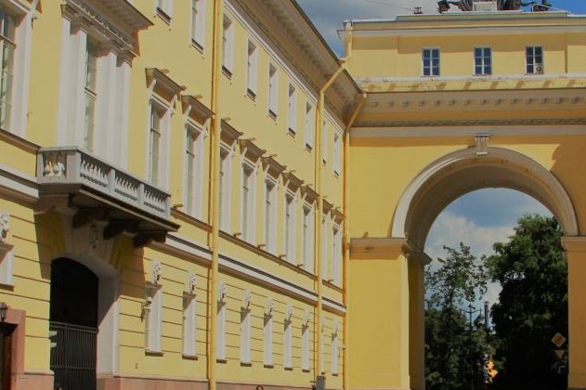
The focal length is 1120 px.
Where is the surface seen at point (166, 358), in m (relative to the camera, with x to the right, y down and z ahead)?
(-3.02, 3.94, 26.98)

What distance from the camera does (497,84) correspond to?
47.2 meters

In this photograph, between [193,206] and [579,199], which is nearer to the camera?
[193,206]

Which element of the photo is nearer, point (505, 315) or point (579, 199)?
point (579, 199)

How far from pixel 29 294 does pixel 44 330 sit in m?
0.81

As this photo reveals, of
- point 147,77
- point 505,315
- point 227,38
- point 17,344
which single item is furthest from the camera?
point 505,315

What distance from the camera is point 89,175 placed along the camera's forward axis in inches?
860

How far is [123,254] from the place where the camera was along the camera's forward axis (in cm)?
2476

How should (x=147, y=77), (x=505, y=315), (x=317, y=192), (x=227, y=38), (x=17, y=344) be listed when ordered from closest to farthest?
(x=17, y=344) → (x=147, y=77) → (x=227, y=38) → (x=317, y=192) → (x=505, y=315)

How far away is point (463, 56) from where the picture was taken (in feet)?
164

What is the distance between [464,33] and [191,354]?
85.6 ft

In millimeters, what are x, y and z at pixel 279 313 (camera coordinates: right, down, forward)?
(-426, 3933, 37130)

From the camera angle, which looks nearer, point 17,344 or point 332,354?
point 17,344

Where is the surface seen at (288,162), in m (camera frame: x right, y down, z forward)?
(-0.14, -1.13, 38.90)

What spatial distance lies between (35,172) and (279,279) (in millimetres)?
16583

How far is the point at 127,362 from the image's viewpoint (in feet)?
81.2

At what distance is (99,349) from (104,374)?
0.55m

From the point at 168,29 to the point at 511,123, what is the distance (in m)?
22.8

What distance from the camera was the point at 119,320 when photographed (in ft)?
80.4

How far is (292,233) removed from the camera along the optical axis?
1550 inches

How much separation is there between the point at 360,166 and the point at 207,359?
1991 centimetres

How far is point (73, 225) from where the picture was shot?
22.7 metres

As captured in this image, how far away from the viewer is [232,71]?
1300 inches
